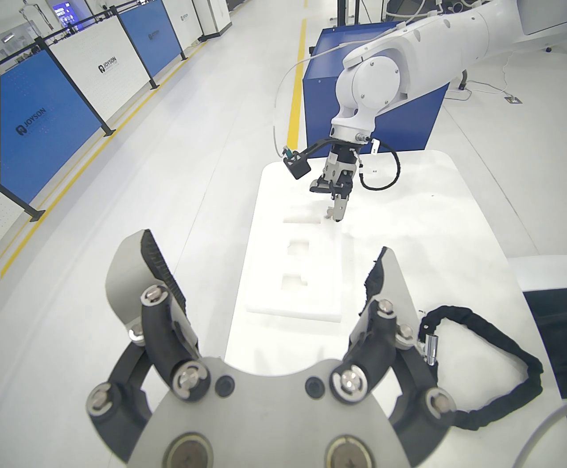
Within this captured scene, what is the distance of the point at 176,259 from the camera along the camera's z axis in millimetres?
1347

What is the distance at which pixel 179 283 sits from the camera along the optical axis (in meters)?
1.24

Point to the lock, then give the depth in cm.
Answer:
[487,354], 33.8 cm

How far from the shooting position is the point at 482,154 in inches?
55.49

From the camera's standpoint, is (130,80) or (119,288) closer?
(119,288)

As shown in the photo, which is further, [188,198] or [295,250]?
[188,198]

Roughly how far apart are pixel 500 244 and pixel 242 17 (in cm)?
798.1

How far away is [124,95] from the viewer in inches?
118.99

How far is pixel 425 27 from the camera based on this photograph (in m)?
0.28

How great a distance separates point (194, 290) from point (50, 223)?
72.46 inches

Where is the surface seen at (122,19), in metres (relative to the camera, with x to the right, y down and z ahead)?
(-2.204, -3.221, 2.780)

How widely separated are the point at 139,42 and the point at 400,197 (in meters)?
4.70

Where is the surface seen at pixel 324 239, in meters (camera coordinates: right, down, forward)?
(0.127, 0.003, 0.507)

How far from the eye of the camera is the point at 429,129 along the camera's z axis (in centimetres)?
65.1

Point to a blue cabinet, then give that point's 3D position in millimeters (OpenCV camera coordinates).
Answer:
(407,125), at (437, -359, 656)

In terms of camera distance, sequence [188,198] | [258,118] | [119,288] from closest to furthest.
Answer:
[119,288] < [188,198] < [258,118]

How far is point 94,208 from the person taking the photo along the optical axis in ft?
6.07

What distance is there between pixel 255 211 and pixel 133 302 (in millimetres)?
560

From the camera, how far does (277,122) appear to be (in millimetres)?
2083
